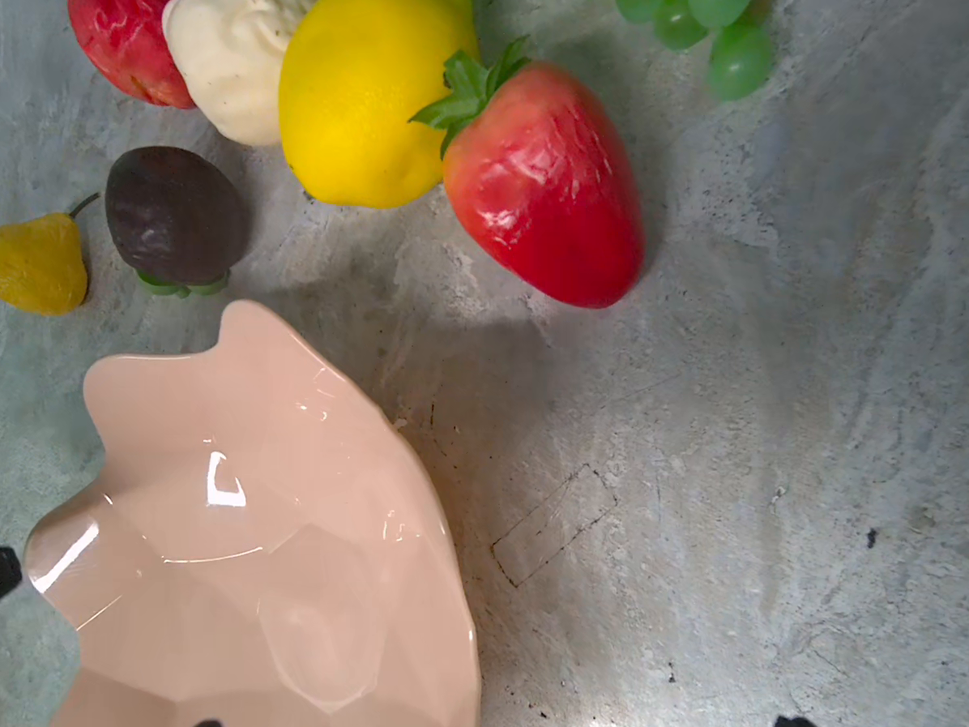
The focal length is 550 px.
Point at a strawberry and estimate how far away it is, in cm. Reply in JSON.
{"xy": [537, 173], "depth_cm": 16.6}
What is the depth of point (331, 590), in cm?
25.1
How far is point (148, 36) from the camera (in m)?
0.26
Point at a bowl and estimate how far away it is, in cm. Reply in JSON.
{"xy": [245, 569], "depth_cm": 26.9}
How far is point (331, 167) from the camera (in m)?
0.20
